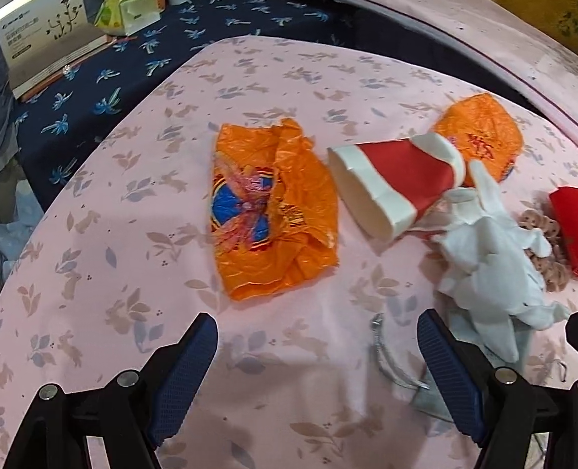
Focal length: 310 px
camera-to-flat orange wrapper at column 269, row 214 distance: 21.2 centimetres.
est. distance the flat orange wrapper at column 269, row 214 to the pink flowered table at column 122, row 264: 11.5 centimetres.
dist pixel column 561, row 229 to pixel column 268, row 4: 69.7 centimetres.
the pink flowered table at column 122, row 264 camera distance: 20.4 centimetres.
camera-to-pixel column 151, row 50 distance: 42.8 centimetres.
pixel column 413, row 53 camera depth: 51.0 centimetres.
